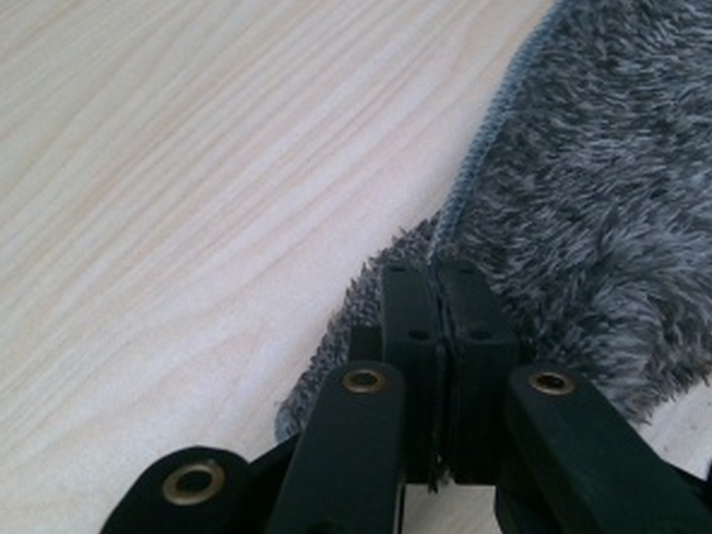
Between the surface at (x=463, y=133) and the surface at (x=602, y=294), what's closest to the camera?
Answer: The surface at (x=602, y=294).
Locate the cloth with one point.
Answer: (x=667, y=191)
